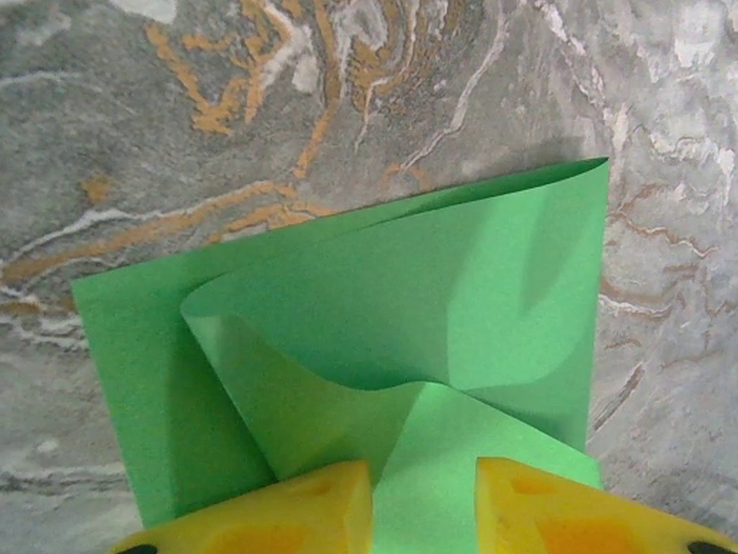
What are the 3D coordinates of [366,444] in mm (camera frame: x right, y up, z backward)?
(0, -26, -88)

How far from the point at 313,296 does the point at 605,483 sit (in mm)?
119

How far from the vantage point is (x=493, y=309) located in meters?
0.099

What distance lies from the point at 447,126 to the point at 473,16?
0.056 feet

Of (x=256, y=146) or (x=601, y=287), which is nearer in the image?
(x=256, y=146)

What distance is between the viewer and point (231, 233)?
0.230 ft

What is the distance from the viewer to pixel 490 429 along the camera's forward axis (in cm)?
10.5

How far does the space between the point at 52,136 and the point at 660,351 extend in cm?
15.4

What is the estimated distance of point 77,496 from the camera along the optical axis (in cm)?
6.7

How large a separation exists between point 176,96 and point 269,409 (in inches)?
1.59

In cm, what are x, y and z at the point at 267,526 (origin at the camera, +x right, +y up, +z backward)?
(-1.3, -3.2, -7.1)

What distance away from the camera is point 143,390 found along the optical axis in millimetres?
67

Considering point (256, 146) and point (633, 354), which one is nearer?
point (256, 146)

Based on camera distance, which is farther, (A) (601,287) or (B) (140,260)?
(A) (601,287)

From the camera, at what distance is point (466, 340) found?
3.83 inches

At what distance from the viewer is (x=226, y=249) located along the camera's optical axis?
70 mm

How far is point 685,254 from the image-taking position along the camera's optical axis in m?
0.150

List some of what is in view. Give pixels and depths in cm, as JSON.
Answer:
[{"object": "green paper", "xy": [374, 350], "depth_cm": 8.6}]
